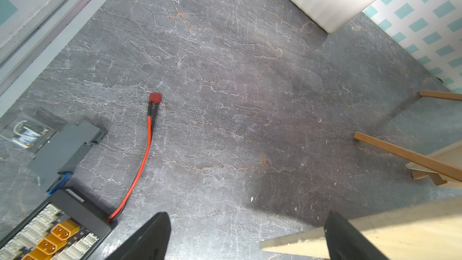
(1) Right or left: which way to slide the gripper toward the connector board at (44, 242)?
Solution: left
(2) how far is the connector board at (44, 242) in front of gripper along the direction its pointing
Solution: 3.5 centimetres
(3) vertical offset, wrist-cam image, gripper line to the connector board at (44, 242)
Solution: 7.6 centimetres down
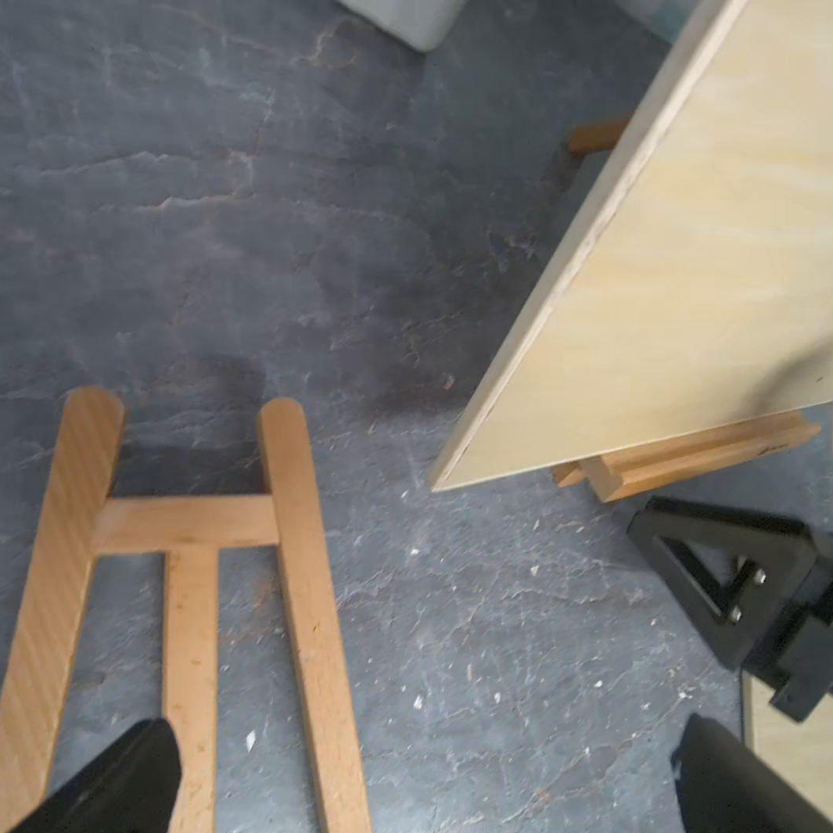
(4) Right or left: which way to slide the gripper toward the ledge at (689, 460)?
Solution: right
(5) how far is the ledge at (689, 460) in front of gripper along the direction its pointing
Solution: 19.1 centimetres
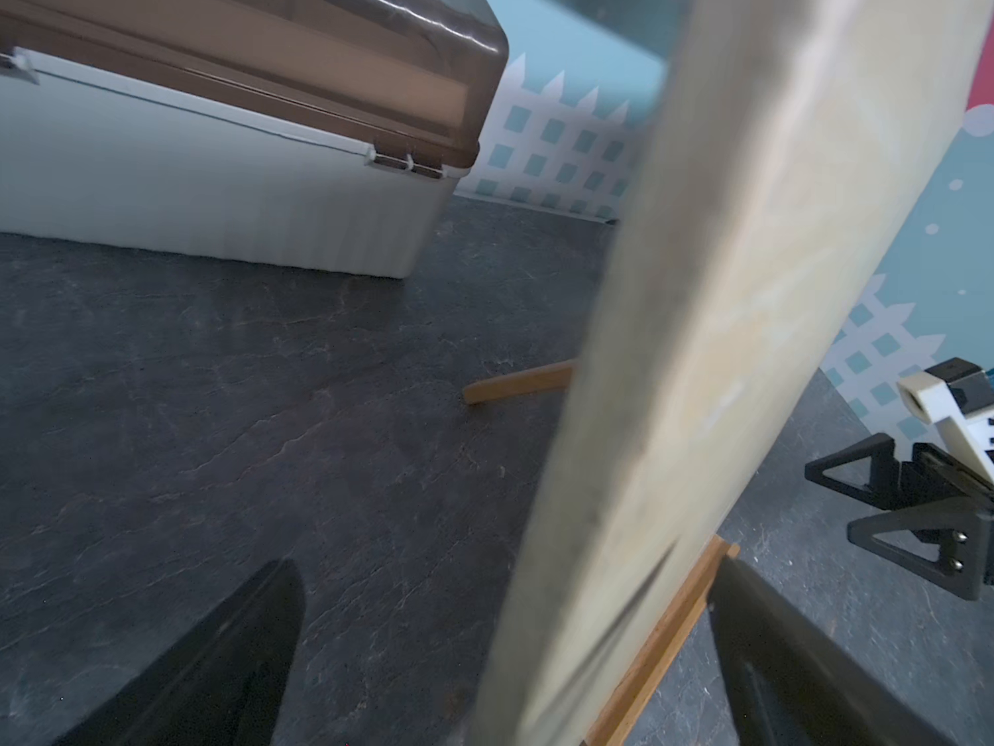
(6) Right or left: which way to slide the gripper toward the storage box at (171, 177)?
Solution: left
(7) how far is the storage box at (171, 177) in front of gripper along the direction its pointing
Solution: 22.0 centimetres
